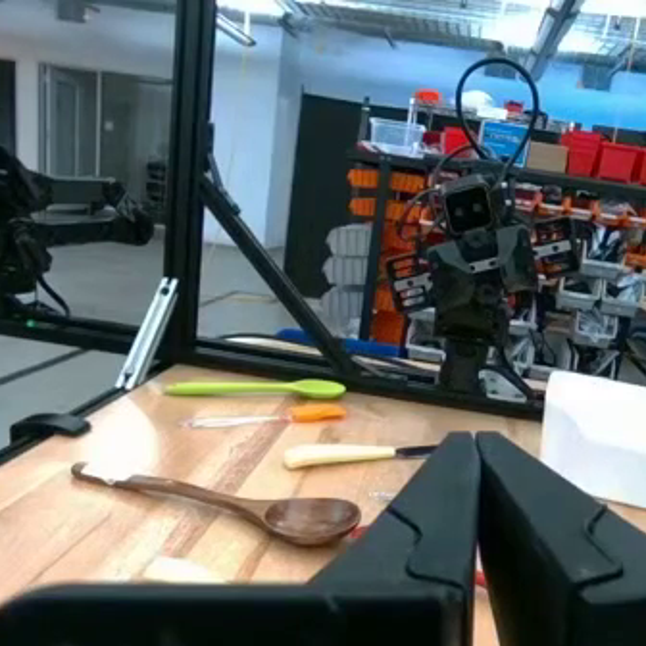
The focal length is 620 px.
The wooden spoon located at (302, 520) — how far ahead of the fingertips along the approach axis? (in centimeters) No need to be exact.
28 cm

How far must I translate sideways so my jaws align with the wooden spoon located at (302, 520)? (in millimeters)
left by 90 mm

